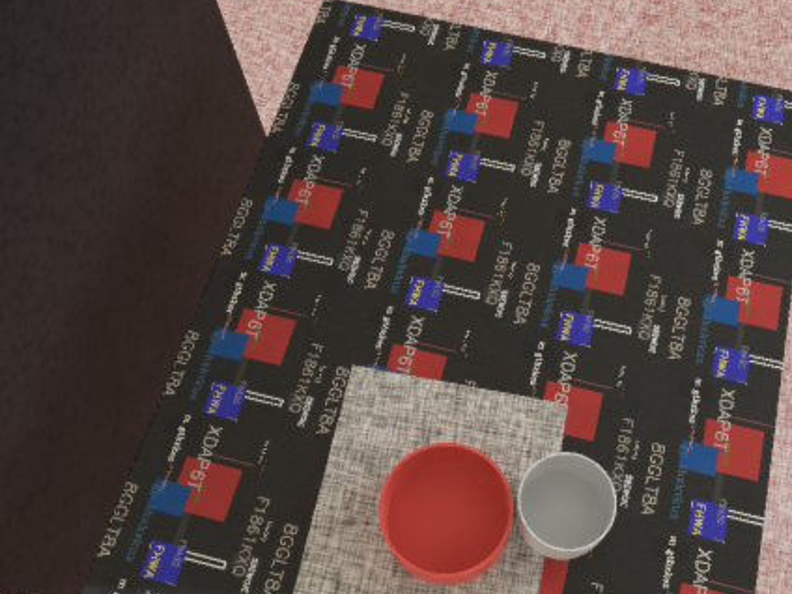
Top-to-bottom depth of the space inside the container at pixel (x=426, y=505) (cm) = 5.2
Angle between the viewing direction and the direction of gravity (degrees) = 25
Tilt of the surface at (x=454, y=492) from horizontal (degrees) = 0
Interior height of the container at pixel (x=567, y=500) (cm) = 6.5
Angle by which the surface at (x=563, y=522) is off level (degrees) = 0
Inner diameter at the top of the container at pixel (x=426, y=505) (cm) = 12.3
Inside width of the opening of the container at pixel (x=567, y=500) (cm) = 9.0
